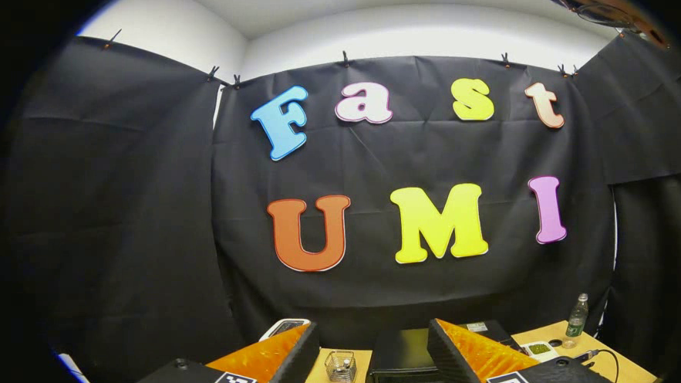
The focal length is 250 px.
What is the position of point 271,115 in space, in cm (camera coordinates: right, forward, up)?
(-28.7, 94.1, 35.4)

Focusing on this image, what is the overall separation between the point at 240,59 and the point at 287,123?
0.77 meters

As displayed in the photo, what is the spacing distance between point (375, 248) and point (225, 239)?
0.56 metres

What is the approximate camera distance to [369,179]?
0.82m

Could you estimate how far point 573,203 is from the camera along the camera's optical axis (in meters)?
0.64

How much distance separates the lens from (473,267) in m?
0.69

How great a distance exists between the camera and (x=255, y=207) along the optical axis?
865 mm

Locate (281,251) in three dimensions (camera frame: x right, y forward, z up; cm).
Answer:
(-21.2, 81.8, -23.0)

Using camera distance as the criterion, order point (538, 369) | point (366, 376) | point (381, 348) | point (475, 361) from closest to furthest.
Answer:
1. point (538, 369)
2. point (475, 361)
3. point (366, 376)
4. point (381, 348)

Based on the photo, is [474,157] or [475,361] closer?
[475,361]

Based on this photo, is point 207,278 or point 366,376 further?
point 207,278

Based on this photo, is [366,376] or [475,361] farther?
[366,376]

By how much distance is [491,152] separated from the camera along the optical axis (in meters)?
0.76

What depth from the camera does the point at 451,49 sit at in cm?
92.4

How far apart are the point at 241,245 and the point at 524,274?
1.03m

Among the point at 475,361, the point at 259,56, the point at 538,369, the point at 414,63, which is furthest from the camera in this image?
the point at 259,56

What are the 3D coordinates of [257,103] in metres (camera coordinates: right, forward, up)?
(-0.371, 0.971, 0.435)

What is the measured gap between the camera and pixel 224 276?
2.688 feet

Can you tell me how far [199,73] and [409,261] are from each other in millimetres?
1213

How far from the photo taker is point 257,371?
0.07 m

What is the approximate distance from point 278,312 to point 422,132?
2.967ft

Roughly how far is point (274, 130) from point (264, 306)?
757mm

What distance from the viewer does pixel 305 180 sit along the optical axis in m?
0.86
